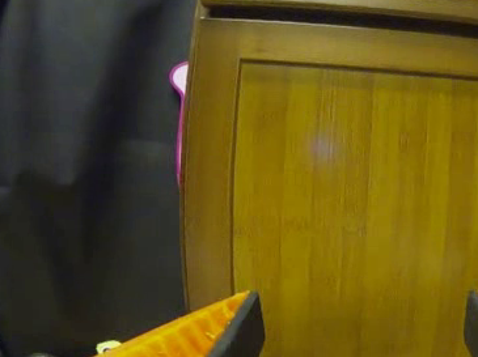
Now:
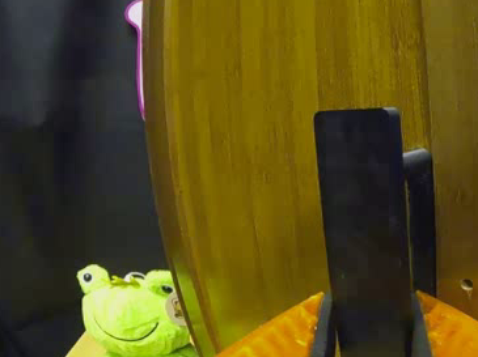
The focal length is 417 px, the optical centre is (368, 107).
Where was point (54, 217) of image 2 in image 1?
[79, 277]
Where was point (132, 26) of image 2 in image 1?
[176, 91]
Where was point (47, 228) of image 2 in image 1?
[72, 288]
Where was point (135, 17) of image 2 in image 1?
[179, 82]
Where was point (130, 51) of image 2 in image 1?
[171, 117]
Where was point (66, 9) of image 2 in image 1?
[108, 64]
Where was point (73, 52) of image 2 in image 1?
[113, 110]
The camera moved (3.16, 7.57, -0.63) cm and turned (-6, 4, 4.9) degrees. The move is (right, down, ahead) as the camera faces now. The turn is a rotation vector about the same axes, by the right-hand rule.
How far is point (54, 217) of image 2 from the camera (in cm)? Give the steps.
Same point in image 1: (79, 277)
Lens distortion: too large to triangulate
Depth ≈ 47.6 cm
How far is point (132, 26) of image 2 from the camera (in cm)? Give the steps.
Same point in image 1: (176, 91)
Lens distortion: too large to triangulate
Depth ≈ 56.4 cm
